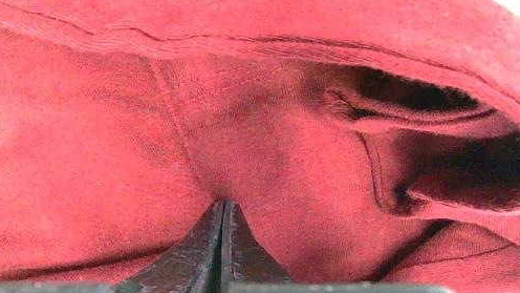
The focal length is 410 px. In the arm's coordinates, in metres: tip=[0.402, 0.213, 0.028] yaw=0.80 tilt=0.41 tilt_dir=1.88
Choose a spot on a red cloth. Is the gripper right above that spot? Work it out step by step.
Red cloth: at (110, 72)
Spot straight below the gripper: (221, 201)
Error right in the image: about -0.033 m
Error up in the image: about 0.050 m
Image right, in the arm's axes = (cos(yaw), sin(yaw)) = (cos(0.80), sin(0.80)) = (0.697, 0.717)
Image up, in the arm's axes = (-sin(yaw), cos(yaw)) = (-0.717, 0.697)
Move = error right * image right + error up * image up = -0.033 * (0.697, 0.717) + 0.050 * (-0.717, 0.697) = (-0.059, 0.011) m
Target = tip + move = (0.402, 0.213) + (-0.059, 0.011) = (0.343, 0.224) m
Distance to move = sqrt((-0.059)^2 + 0.011^2) = 0.060 m
Lined up (within 0.02 m)? 0.060 >= 0.02, so no
